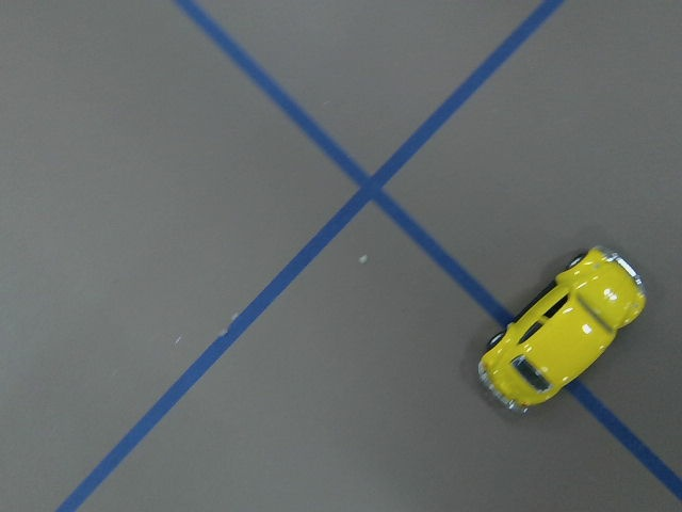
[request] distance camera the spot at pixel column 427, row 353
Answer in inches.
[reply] 13.0
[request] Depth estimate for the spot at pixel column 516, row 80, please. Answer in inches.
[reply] 12.9
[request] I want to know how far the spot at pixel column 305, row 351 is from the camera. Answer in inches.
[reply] 13.2
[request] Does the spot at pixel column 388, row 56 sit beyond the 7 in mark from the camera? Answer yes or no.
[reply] Yes
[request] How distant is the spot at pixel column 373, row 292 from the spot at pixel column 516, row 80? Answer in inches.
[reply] 6.7
